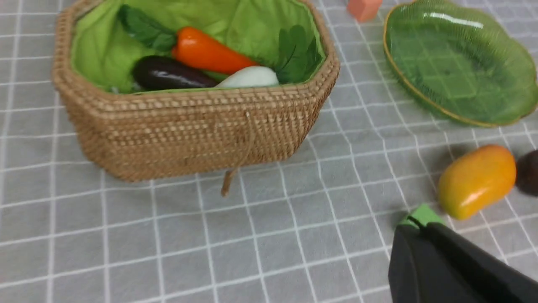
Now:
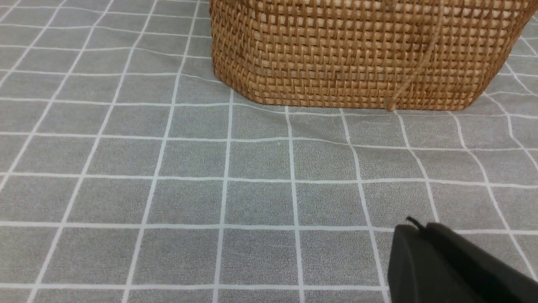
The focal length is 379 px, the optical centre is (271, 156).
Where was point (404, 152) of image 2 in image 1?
[241, 211]
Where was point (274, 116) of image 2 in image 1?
[141, 195]
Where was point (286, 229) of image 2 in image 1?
[155, 299]
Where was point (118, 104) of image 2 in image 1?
[5, 206]
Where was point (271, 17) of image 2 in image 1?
[122, 142]
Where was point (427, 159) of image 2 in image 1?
[257, 215]
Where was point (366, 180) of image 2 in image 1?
[213, 244]
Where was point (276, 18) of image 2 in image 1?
[126, 142]
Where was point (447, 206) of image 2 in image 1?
[267, 254]
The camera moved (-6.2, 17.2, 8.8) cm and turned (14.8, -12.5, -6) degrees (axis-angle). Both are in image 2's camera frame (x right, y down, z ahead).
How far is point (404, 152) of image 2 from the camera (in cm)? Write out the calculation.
In image 1: (241, 211)
Lens distortion: small
With the camera's turn undone = (241, 211) rotated by (-14.8, 12.5, 6) degrees = (314, 319)
Parallax in y = 319 - 152 = 167 px
Pixels from centre = 319 - 156 = 163 px
Depth = (focal length · move down - pixels from centre · move ahead) / parallax = (379 · 17.2 - 163 · 8.8) / 167 = (6518.8 - 1434.4) / 167 = 5084.4 / 167 = 30.4 cm
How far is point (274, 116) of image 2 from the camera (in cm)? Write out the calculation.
In image 1: (141, 195)
Lens distortion: small
With the camera's turn undone = (141, 195) rotated by (-14.8, 12.5, 6) degrees = (215, 284)
Parallax in y = 284 - 116 = 168 px
Pixels from centre = 284 - 156 = 128 px
Depth = (focal length · move down - pixels from centre · move ahead) / parallax = (379 · 17.2 - 128 · 8.8) / 168 = (6518.8 - 1126.4) / 168 = 5392.4 / 168 = 32.1 cm
